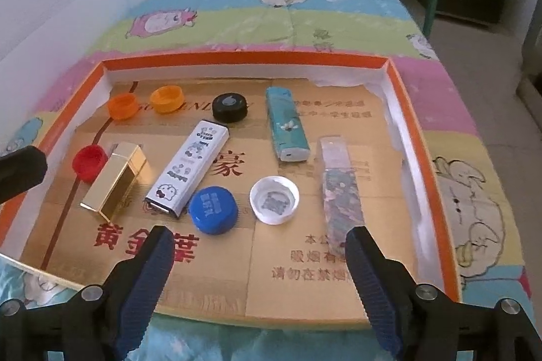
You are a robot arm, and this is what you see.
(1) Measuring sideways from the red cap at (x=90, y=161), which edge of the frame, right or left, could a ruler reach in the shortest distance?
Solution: Left.
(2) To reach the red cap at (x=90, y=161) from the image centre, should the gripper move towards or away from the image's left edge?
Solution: Towards.
